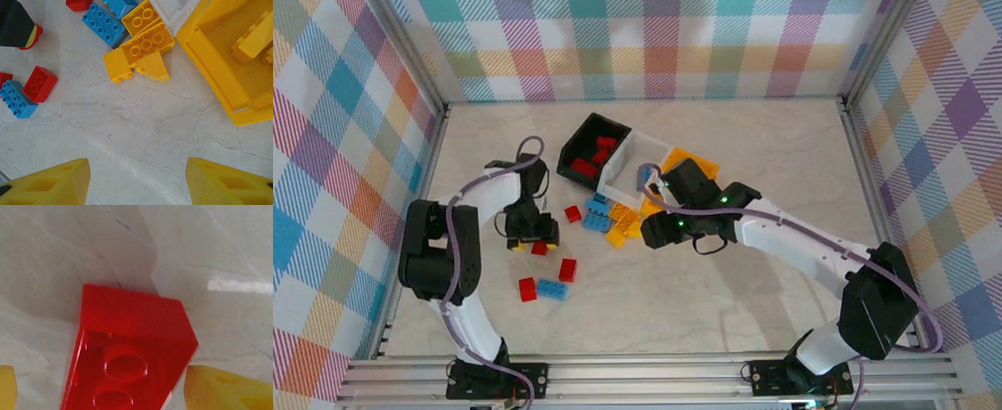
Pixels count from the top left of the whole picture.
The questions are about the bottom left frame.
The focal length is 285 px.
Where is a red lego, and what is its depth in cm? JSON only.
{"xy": [124, 362], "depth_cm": 7.6}
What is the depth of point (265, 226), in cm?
8.2
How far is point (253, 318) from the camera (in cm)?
10.0
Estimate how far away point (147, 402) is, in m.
0.084
